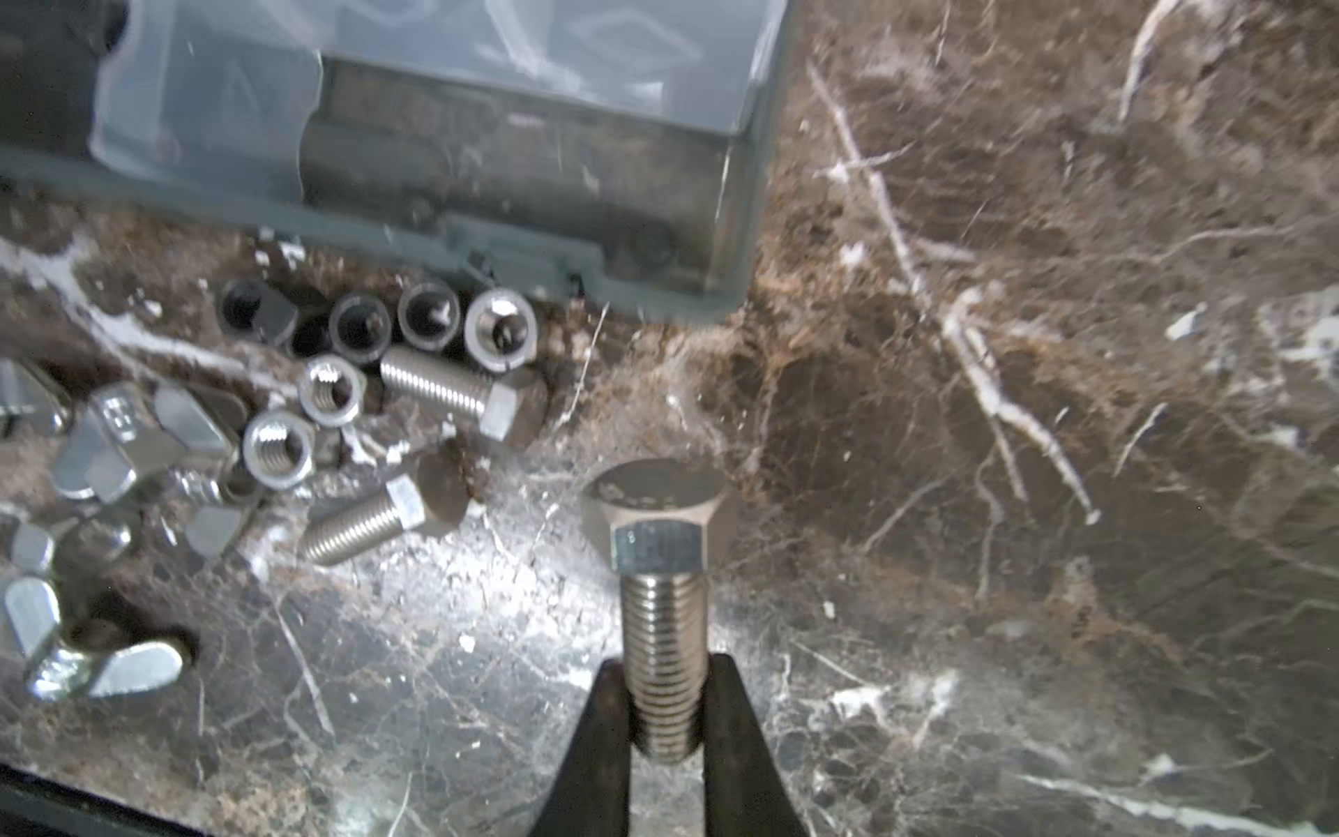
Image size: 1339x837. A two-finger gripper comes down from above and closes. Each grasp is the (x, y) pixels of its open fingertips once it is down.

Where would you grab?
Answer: [[376, 503], [506, 473]]

